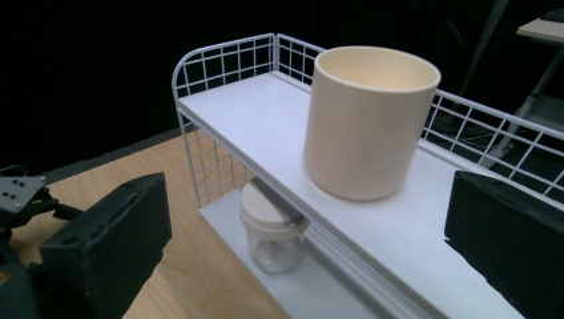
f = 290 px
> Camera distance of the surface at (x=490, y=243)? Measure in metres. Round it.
0.07
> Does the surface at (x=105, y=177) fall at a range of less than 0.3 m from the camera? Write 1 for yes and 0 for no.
0
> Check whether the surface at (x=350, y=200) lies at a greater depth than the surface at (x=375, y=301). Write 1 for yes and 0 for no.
0
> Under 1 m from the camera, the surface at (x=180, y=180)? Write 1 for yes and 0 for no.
1
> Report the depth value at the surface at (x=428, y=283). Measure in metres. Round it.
0.16
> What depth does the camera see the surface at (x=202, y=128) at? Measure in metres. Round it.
0.32
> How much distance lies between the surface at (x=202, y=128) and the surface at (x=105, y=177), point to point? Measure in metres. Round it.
0.32
